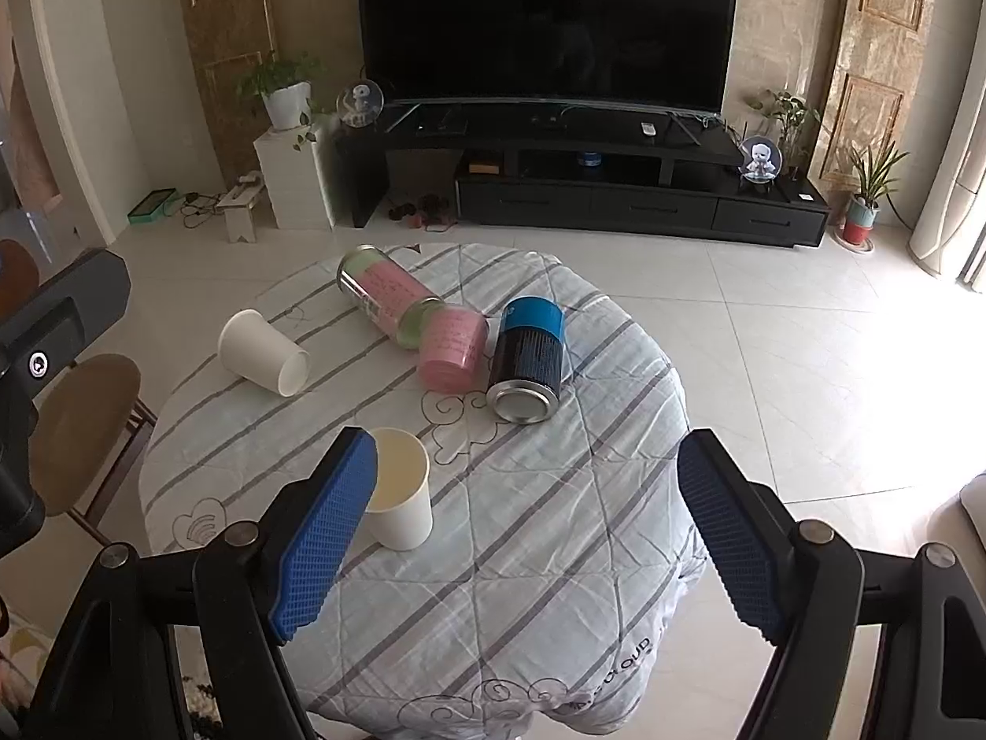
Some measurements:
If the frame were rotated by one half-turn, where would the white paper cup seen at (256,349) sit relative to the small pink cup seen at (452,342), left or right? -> Right.
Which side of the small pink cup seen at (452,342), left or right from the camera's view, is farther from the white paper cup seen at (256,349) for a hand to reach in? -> Right.
